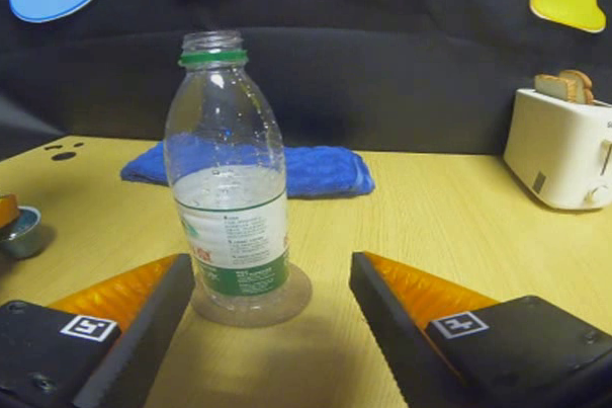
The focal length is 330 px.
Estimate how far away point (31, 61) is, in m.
0.534
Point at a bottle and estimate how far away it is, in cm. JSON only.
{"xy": [225, 154], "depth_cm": 15.9}
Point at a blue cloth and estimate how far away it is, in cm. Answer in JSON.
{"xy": [329, 172], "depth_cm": 43.0}
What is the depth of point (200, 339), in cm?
20.7
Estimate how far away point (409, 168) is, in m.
0.486
